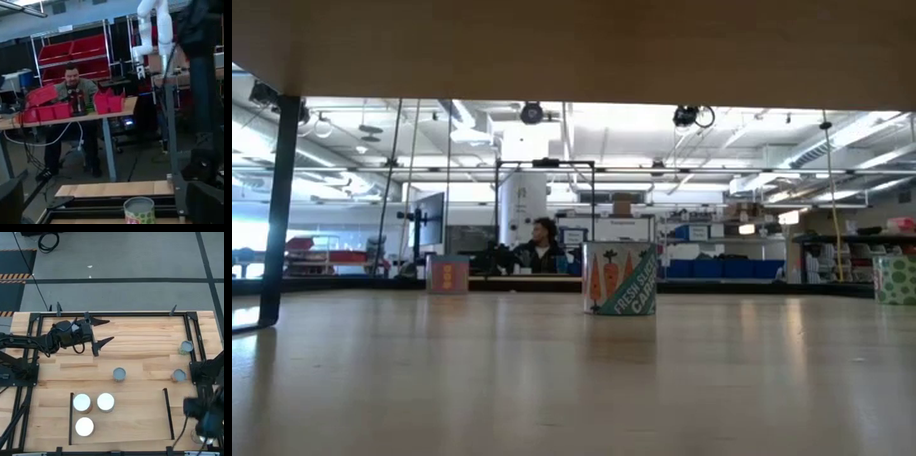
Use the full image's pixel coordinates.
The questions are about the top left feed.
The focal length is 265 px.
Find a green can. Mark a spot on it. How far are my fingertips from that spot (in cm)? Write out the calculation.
Where the fingertips would meet: pixel (111, 195), depth ≈ 11.0 cm
Green can: pixel (139, 216), depth ≈ 53.1 cm
Forward = object depth − fingertip depth = 53.1 − 11.0 = 42.1 cm
Right of the fingertips ≈ 9.5 cm
Down from the fingertips ≈ 11.6 cm
Distance = √(forward² + right² + down²) = √(42.1² + 9.5² + 11.6²) = 44.7 cm
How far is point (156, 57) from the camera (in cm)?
195.1
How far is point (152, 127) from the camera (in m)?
3.486
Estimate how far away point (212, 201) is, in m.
0.090
